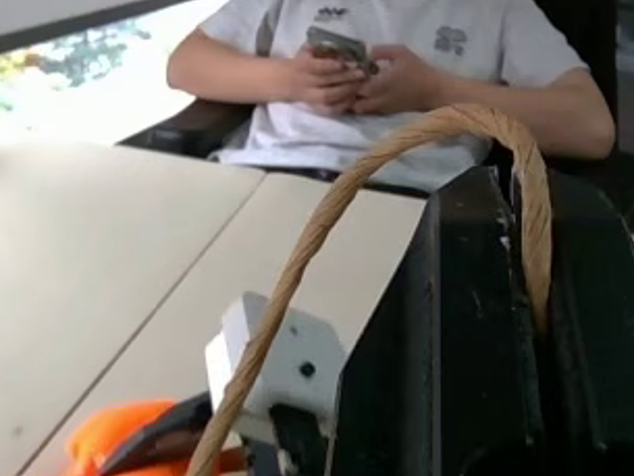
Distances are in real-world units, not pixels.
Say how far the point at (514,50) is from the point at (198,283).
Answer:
72.6 centimeters
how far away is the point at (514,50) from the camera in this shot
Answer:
114.8 centimeters
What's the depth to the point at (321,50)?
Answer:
108.1 centimeters
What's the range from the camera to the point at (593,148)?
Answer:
104.1 centimeters
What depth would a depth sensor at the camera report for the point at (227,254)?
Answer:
63.5 centimeters
